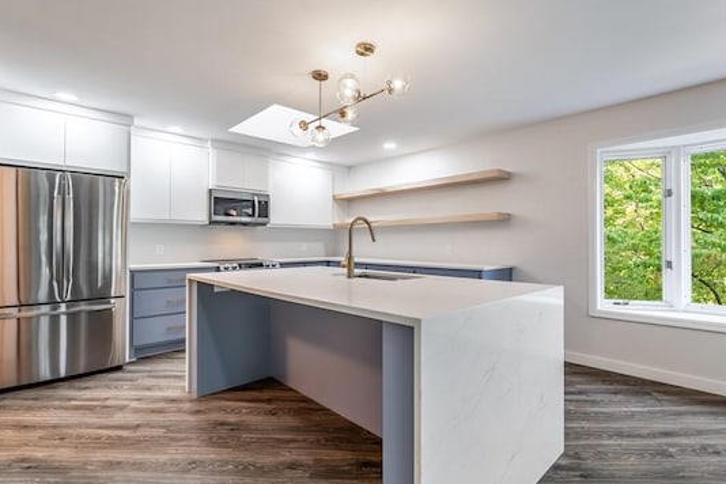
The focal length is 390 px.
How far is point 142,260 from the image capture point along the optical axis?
435 cm

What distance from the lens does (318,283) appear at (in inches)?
84.9

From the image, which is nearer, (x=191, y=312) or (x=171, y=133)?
(x=191, y=312)

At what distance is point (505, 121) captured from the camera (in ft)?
12.5

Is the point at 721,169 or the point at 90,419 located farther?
the point at 721,169

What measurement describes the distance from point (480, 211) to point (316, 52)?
2.60m

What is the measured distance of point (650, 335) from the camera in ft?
10.3

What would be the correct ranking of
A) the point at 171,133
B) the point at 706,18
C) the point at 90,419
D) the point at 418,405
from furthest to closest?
the point at 171,133
the point at 90,419
the point at 706,18
the point at 418,405

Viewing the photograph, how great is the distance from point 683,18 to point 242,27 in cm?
235

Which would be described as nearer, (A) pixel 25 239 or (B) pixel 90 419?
(B) pixel 90 419

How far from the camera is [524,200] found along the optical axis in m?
3.96

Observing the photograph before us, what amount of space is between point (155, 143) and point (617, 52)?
411 cm

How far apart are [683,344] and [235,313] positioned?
3.45 meters

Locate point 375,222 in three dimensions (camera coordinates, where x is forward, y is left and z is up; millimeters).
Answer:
(5137, -175, 253)

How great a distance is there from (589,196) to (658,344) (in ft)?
4.39

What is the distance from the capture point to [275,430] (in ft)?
7.53

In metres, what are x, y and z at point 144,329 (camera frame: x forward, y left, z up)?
(3.80, 2.08, -0.84)

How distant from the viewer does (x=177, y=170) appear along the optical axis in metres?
4.33

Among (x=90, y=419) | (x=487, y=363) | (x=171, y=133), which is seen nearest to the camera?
(x=487, y=363)

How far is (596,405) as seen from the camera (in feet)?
8.56

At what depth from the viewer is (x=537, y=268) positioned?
385 cm

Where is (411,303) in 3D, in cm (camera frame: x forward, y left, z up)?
(146, -18, -23)

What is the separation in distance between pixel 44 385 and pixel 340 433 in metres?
2.53
